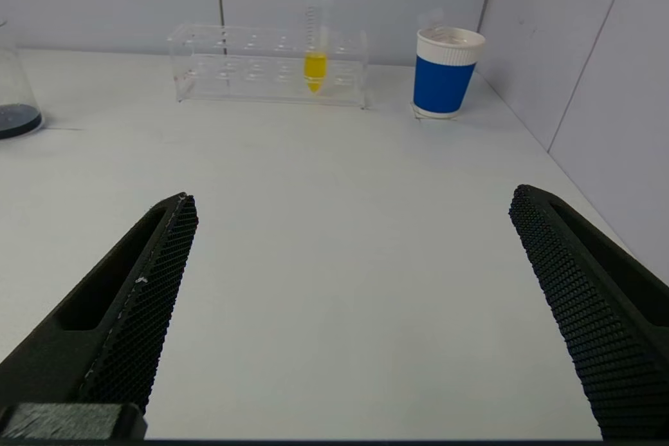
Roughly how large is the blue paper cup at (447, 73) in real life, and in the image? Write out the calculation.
Physical size ≈ 10.8 cm
Edge pixels: (445, 118), (451, 27)
Size in the image = √((451 - 445)² + (118 - 27)²) = 91 px
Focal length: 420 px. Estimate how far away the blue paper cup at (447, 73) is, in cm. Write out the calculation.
Distance = focal length · physical size / size in the image = 420 · 10.8 / 91 = 49.8 cm
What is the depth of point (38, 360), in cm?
7.0
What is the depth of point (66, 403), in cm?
6.3
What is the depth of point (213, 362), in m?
0.24
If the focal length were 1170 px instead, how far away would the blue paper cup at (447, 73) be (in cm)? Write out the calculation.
Distance = focal length · physical size / size in the image = 1170 · 10.8 / 91 = 138.9 cm
